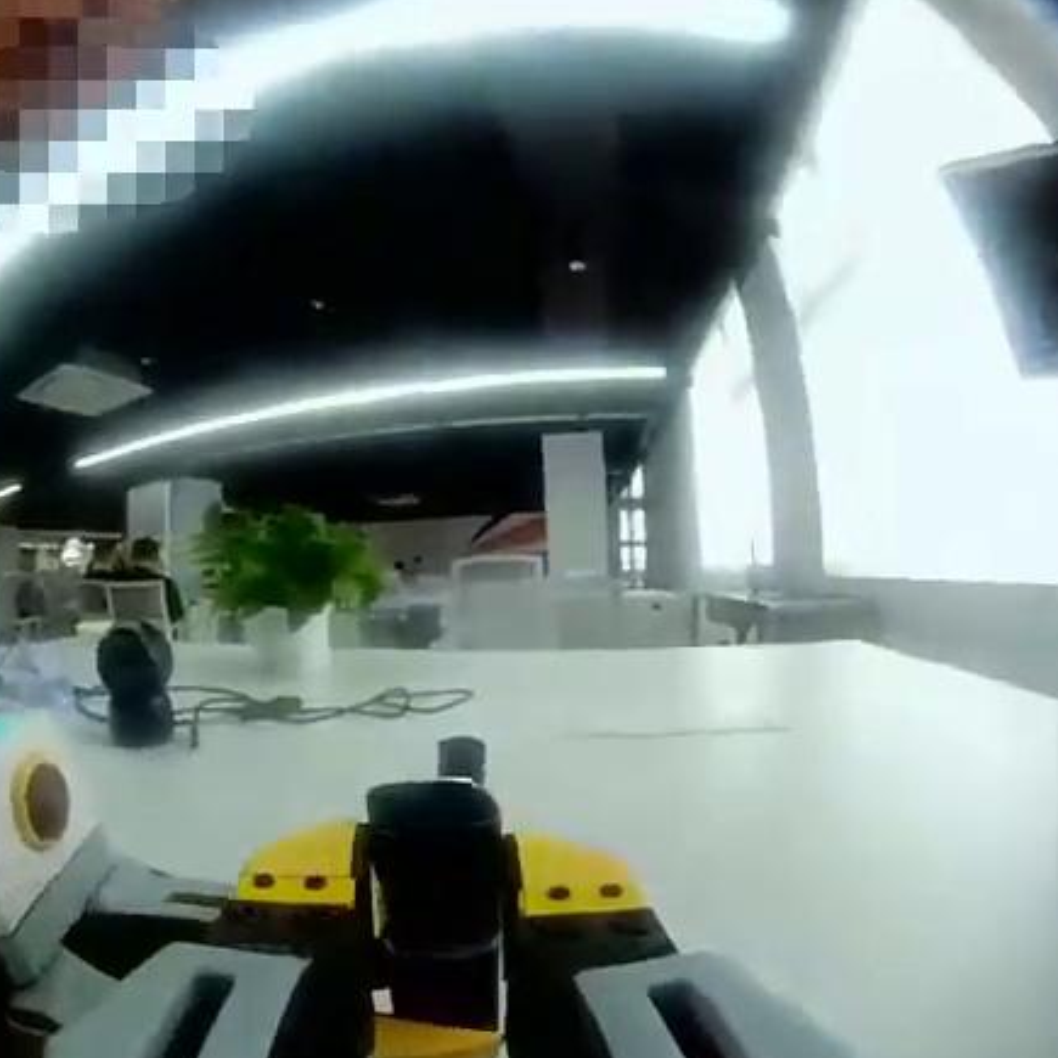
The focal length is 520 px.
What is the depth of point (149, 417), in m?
3.840
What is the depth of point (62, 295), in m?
2.012
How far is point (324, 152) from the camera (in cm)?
157.0
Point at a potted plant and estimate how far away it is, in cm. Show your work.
Location: (278, 567)
Opposite edges: (235, 616), (343, 525)
Size in pixels = sqrt((343 - 235)^2 + (616 - 525)^2) = 141 px
True size: about 25.1 cm
Distance = focal length * true size / size in pixels = 520 * 25.1 / 141 = 92.6 cm
